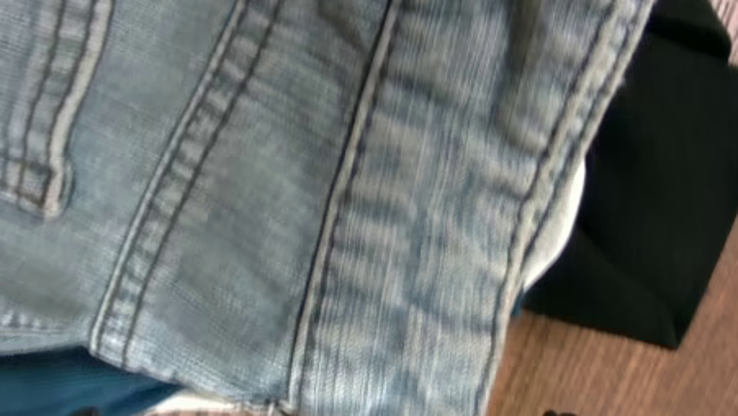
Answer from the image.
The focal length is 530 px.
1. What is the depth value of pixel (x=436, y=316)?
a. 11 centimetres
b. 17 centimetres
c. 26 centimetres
a.
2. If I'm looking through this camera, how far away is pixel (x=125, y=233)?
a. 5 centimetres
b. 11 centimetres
b.
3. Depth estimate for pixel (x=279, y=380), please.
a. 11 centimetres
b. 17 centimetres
a.
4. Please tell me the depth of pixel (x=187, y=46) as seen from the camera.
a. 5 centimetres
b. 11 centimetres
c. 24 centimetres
b.
